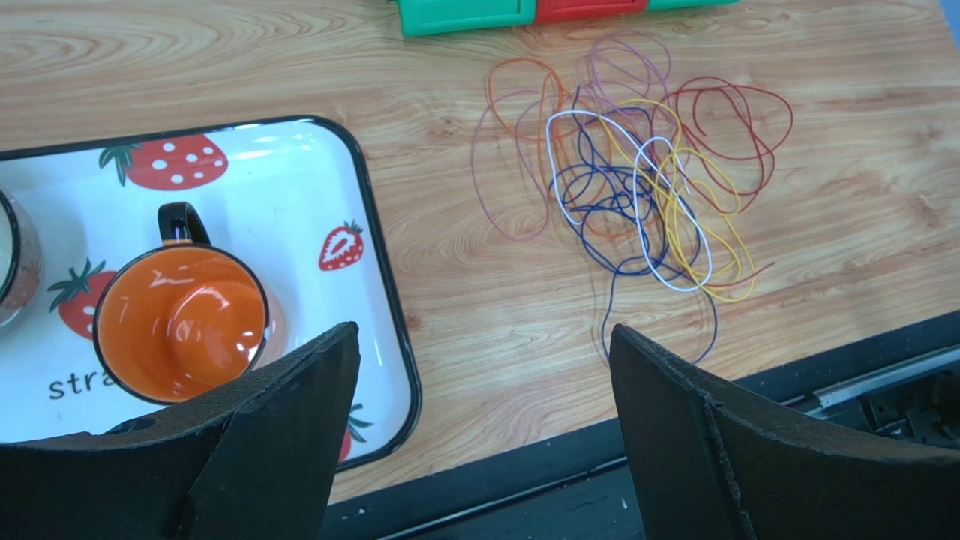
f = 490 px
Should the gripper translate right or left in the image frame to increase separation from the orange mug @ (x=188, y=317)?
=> Right.
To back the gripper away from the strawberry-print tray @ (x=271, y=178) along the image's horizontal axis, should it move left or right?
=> Right.
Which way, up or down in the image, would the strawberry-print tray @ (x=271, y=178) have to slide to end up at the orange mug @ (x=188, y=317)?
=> Down.
